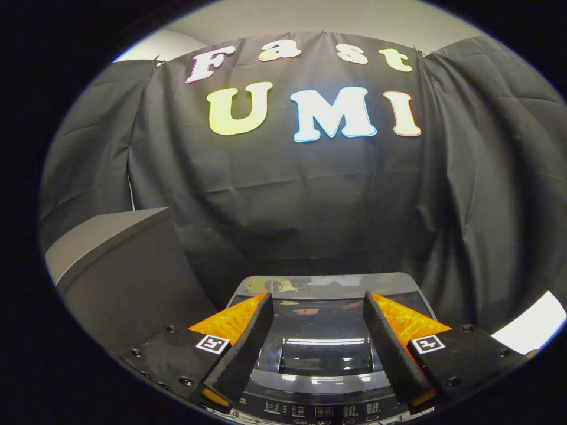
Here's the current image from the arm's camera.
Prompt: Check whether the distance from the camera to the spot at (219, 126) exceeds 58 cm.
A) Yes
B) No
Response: A

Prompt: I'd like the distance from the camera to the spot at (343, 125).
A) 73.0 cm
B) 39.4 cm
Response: A

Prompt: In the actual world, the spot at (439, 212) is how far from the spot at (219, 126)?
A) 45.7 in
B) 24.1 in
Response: A

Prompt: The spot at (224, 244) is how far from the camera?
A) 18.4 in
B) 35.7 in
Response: B

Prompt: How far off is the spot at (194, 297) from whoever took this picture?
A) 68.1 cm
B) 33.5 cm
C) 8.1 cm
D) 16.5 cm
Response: B

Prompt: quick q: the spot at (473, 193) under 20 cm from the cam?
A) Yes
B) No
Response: B

